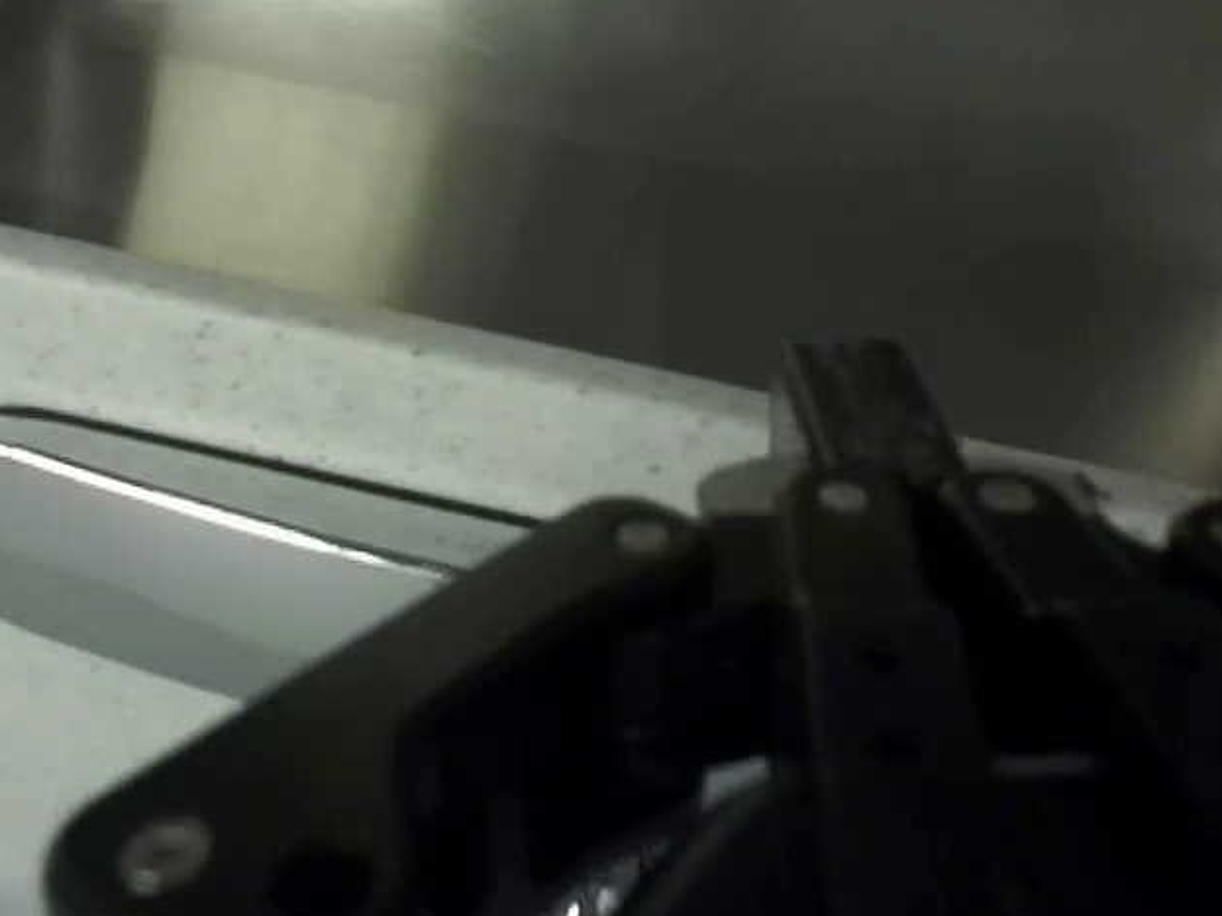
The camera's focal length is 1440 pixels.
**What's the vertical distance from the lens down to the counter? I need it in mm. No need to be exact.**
197

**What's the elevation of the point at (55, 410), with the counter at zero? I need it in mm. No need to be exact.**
0

